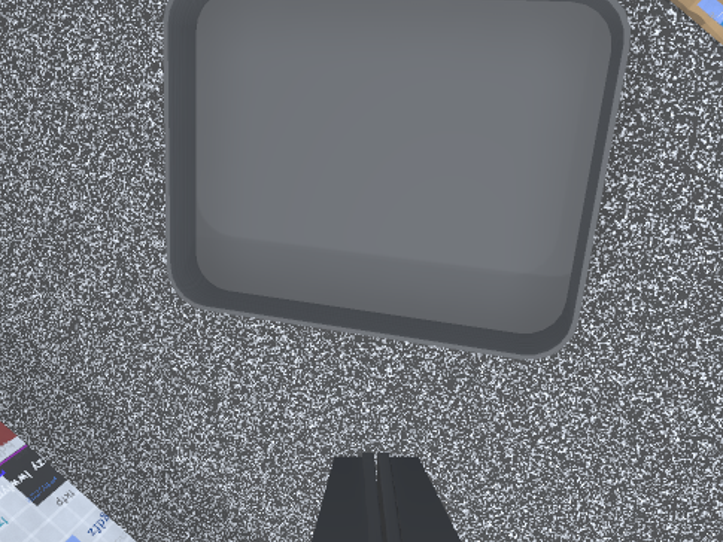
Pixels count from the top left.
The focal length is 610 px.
### So how far away from us is the tray at x=391, y=154 in this picture in cm?
About 38.9 centimeters.

### So how far away from us is point x=212, y=362 in this picture in cm?
About 45.9 centimeters.

### So how far away from us is point x=540, y=410 in this picture in cm?
About 41.5 centimeters.

### So how far away from us is point x=142, y=398 in this picture in cm?
About 48.1 centimeters.

